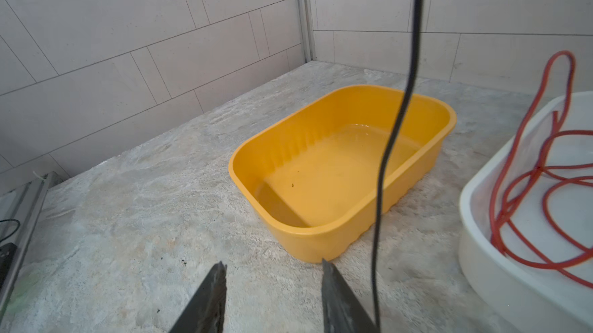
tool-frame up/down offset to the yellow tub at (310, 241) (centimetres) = 5.5 down
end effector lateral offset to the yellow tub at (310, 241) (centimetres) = 3.2 to the right
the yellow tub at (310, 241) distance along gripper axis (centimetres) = 6.6
